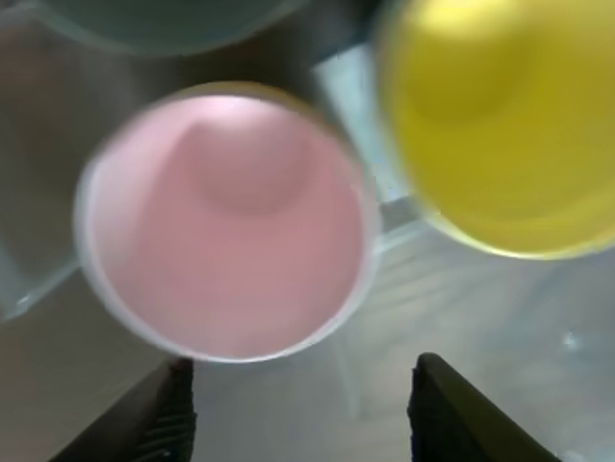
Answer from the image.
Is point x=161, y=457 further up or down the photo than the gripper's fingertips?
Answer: Down.
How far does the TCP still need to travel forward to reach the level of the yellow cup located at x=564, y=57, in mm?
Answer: Approx. 99mm.
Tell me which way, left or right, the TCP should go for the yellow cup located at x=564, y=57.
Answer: Right.
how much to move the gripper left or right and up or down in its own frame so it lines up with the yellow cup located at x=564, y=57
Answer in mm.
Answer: Right by 89mm and up by 39mm.
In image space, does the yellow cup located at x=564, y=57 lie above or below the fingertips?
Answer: Above.
